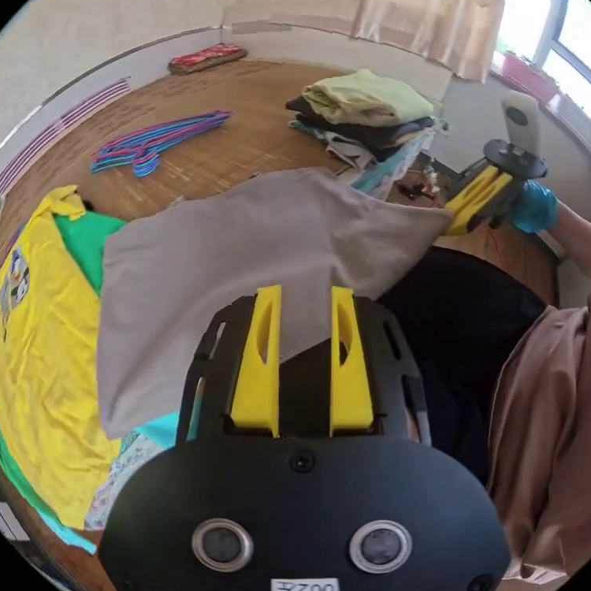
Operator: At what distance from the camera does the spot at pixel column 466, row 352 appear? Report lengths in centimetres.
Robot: approx. 23 centimetres
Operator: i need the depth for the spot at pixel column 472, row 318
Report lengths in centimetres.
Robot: approx. 23 centimetres
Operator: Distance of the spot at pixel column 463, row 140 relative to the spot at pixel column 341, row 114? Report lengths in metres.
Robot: approx. 1.43 metres
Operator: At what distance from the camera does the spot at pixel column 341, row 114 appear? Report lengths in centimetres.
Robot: approx. 41 centimetres
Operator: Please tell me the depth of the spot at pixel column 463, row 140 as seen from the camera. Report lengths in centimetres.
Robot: approx. 106 centimetres
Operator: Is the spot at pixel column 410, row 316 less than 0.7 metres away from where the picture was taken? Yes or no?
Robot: yes
